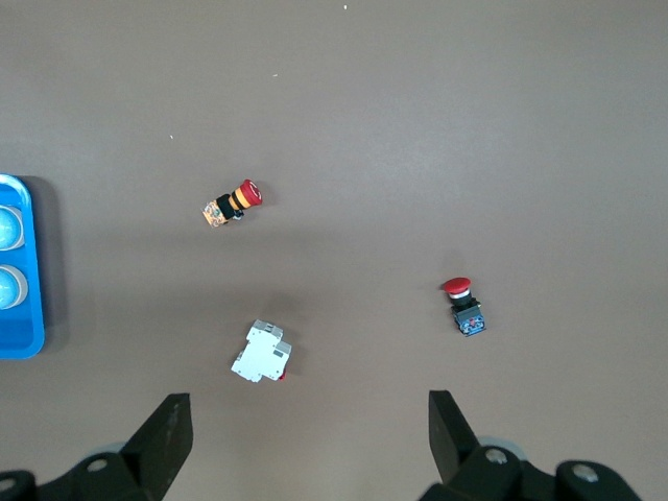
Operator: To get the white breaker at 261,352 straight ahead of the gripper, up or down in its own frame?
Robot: Down
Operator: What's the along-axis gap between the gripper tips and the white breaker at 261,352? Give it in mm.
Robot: 391mm
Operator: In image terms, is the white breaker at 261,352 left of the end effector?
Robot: Yes
